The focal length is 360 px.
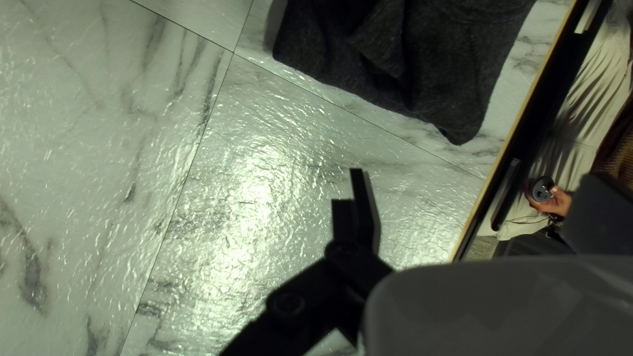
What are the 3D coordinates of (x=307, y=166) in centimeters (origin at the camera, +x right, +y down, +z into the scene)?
(-0.9, -1.6, 28.7)

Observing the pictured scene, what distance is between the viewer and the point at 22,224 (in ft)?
0.675

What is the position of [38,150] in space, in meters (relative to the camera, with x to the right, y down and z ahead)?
(-0.157, -0.020, 0.198)

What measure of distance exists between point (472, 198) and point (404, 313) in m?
0.376

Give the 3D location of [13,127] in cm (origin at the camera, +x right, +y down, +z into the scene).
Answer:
(-16.4, -3.2, 19.0)

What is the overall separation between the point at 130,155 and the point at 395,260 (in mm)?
269

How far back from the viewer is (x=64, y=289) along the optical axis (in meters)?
0.227

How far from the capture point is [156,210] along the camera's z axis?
24.1 centimetres

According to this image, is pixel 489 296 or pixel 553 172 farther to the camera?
pixel 553 172

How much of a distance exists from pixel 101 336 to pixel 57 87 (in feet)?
0.555

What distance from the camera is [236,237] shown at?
10.89 inches

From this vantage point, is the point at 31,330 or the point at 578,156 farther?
the point at 578,156

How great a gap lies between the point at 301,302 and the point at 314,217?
0.708 feet

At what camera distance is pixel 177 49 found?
0.216 meters

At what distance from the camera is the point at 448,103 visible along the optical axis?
25.3cm

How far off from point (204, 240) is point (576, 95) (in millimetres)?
964

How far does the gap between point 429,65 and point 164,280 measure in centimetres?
24.1

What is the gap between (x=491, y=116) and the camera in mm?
367

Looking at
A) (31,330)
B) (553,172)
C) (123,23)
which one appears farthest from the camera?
(553,172)

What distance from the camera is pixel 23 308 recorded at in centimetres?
22.0

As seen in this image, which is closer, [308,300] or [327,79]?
[308,300]

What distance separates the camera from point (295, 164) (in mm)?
282

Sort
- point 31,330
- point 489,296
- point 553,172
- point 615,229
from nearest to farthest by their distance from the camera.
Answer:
point 489,296 → point 615,229 → point 31,330 → point 553,172
